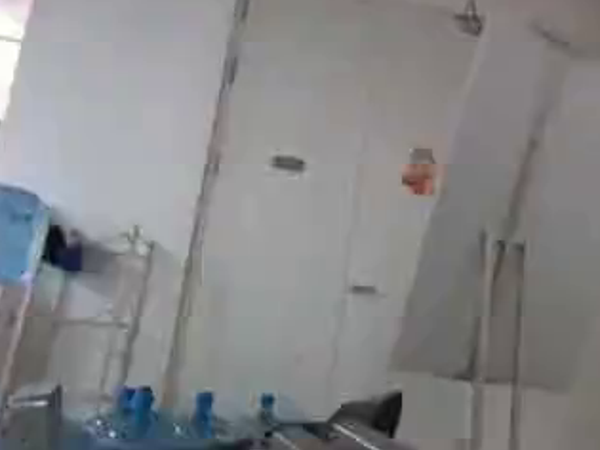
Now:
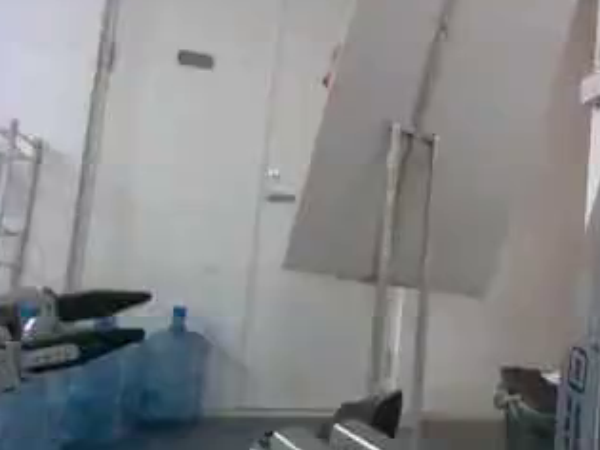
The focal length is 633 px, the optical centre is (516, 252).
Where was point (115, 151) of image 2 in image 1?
[216, 249]
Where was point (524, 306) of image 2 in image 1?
[597, 395]
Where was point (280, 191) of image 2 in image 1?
[361, 283]
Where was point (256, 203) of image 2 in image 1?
[340, 295]
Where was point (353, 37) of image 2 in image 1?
[456, 158]
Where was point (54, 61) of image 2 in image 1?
[169, 170]
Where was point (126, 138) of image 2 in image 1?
[227, 237]
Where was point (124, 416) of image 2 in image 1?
out of view
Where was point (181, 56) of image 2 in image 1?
[276, 161]
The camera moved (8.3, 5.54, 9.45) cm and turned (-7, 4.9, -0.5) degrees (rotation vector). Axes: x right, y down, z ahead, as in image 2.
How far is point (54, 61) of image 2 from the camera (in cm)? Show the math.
Same point in image 1: (169, 170)
Lens distortion: too large to triangulate
Depth ≈ 261.9 cm
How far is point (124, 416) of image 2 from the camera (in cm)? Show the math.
Same point in image 1: out of view, so can't triangulate
Depth ≈ 231.9 cm
